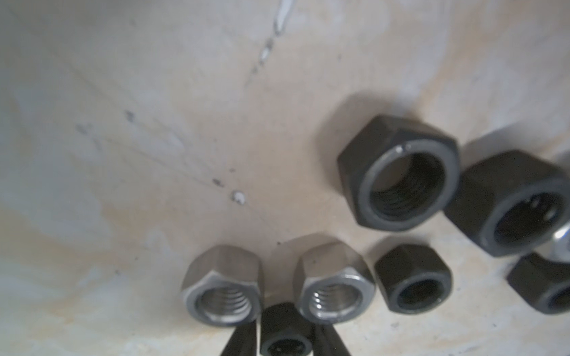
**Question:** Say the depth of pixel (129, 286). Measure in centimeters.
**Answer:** 7.7 cm.

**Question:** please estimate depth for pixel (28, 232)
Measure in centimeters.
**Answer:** 6.4 cm.

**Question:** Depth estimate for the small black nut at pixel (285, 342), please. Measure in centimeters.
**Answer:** 8.9 cm.

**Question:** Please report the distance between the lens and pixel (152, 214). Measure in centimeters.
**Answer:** 6.4 cm.

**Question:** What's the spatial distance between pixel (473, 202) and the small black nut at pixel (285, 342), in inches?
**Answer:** 3.2 in.

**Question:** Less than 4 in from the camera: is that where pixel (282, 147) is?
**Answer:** Yes.

